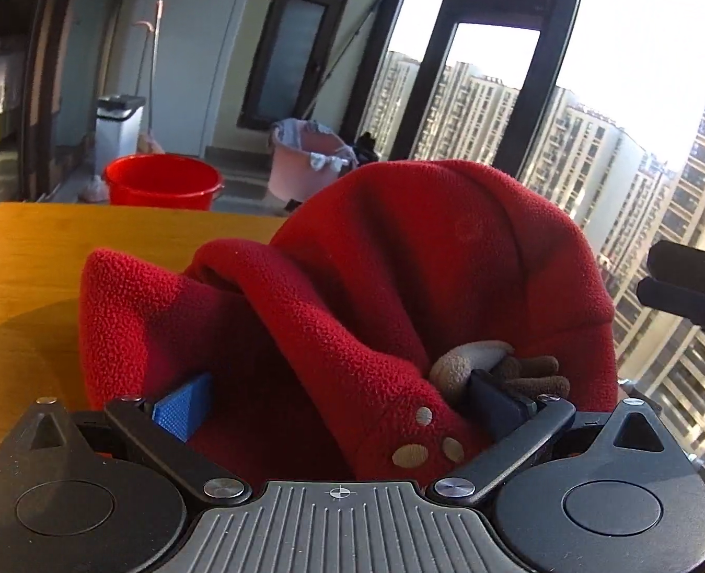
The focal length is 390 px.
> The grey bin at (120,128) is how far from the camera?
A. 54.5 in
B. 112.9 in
A
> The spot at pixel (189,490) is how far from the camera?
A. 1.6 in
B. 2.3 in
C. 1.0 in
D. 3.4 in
B
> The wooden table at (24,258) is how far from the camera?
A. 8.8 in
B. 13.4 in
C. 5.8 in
A
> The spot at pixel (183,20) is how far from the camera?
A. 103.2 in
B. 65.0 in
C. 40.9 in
B
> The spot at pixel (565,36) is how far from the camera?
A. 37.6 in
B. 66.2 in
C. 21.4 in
A
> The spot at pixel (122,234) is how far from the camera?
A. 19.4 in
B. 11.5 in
B
